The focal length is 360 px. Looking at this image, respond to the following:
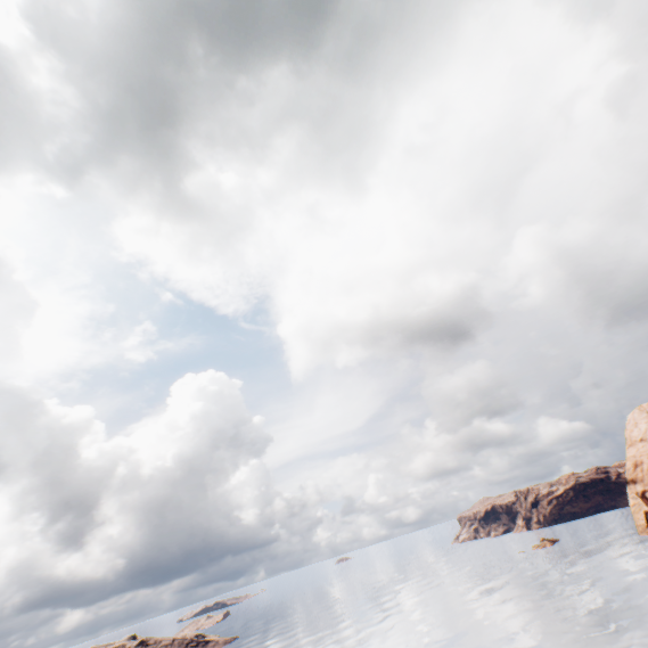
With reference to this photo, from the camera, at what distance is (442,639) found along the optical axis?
59641mm

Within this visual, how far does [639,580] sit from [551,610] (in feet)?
51.1

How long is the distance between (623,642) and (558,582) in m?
34.3

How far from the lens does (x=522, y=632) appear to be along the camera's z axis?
2074 inches

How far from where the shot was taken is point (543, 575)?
78391 mm

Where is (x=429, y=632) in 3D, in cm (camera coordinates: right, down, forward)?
(1933, 5697, 6494)

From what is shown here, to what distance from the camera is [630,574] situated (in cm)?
6266

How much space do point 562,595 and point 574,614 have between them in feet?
38.1

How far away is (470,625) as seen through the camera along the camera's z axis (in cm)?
6191

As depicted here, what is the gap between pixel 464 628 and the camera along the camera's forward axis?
61.8 meters

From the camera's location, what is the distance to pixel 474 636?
5698 cm

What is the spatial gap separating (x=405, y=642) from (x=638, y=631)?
1460 inches

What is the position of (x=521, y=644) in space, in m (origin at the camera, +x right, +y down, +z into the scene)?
(27.17, 44.53, 49.10)

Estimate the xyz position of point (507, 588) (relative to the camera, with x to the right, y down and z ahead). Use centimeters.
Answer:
(3967, 5780, 7748)

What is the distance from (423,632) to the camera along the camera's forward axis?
217ft

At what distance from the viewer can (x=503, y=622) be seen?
58787mm
